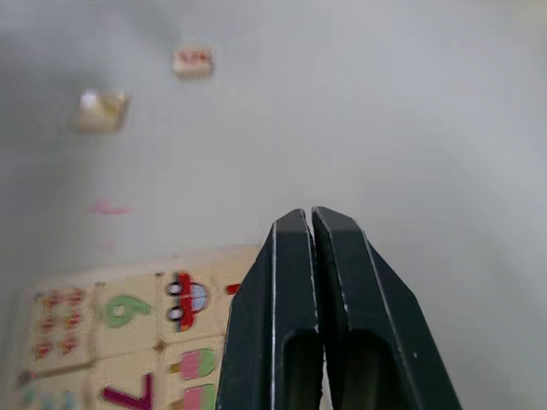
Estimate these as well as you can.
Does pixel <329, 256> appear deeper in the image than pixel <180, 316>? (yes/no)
no

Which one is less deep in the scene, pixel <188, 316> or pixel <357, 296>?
pixel <357, 296>

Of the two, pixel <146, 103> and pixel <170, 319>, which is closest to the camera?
pixel <170, 319>

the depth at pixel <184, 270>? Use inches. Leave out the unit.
7.1

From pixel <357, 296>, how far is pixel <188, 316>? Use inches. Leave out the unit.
4.8

